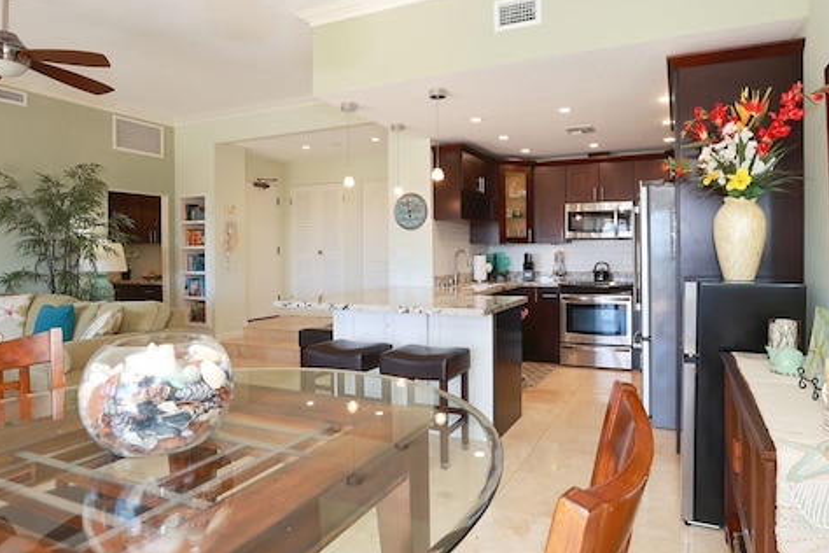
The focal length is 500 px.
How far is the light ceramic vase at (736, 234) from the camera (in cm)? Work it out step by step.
Endpoints: (739, 198), (739, 282)
Physical size: about 35.2 cm
Size in the image = 282 - 198 = 84 px
Depth = focal length * physical size / size in the image = 500 * 35.2 / 84 = 209.5 cm
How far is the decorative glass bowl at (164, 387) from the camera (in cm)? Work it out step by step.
Endpoints: (77, 394), (232, 394)
Physical size: about 34.9 cm
Size in the image = 232 - 77 = 155 px
Depth = focal length * physical size / size in the image = 500 * 34.9 / 155 = 112.6 cm
